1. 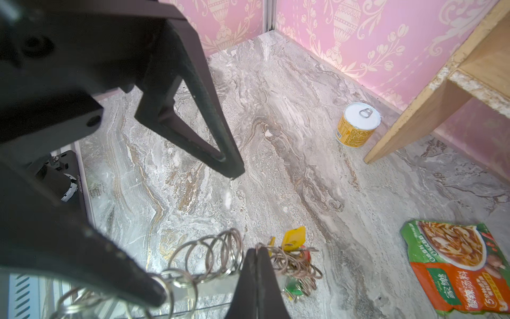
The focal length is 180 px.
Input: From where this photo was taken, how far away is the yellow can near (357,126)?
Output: Approximately 37.0 cm.
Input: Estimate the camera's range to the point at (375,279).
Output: Approximately 28.6 cm.
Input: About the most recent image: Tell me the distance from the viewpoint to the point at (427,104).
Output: Approximately 26.6 cm.
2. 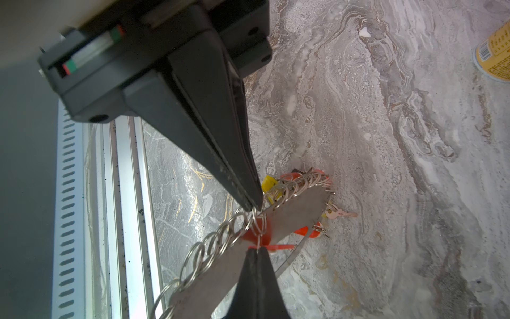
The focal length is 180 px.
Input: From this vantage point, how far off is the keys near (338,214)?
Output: Approximately 22.4 cm.
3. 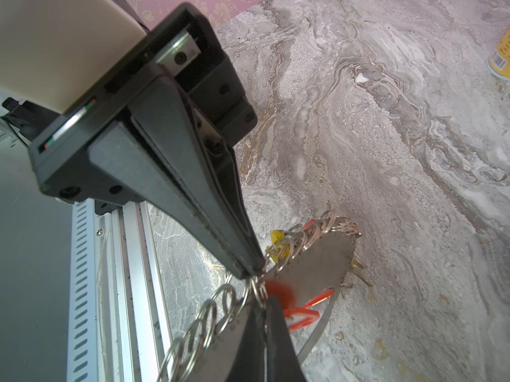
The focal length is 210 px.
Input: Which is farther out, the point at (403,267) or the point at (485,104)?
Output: The point at (485,104).
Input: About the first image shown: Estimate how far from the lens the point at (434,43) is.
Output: Approximately 38.1 cm.
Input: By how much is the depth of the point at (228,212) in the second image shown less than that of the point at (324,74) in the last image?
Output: 12.8 cm.
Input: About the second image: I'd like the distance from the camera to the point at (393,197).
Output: Approximately 22.6 cm.
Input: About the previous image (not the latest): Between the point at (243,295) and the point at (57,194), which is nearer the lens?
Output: The point at (243,295).
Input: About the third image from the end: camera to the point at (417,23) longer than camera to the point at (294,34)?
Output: No.
